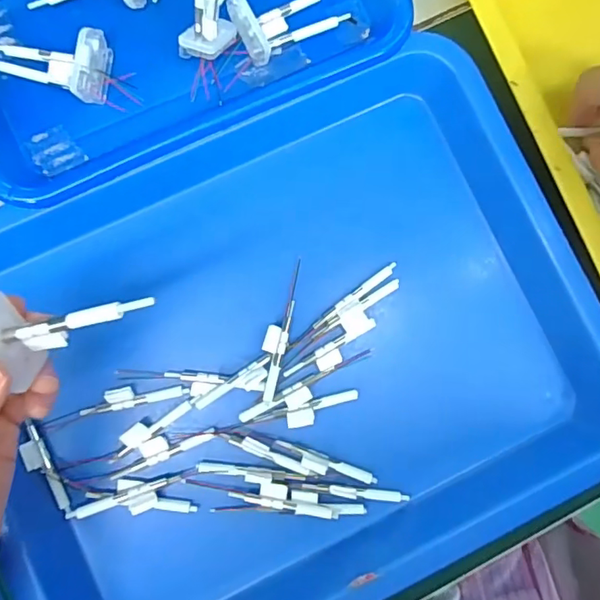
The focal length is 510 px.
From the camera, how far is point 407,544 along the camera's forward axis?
29.2 centimetres

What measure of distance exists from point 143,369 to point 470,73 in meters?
0.251

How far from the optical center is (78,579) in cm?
27.8

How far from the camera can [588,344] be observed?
278 mm

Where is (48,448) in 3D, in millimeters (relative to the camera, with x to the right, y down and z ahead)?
(-138, 80, 285)

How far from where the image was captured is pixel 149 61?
285 millimetres

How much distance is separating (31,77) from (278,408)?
0.227 metres

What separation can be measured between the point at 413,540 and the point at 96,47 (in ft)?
1.056

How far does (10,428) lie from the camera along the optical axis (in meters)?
0.225

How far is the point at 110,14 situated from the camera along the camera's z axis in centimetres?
27.6

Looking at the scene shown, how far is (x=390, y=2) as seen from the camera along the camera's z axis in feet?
0.894

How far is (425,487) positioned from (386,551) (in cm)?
4.1

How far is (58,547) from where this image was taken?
0.910ft

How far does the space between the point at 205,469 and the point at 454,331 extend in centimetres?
16.3

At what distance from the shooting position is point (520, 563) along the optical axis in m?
0.295

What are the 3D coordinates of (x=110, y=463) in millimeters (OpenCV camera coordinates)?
(-104, 90, 288)

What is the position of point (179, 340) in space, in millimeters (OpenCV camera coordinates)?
(-72, 24, 307)
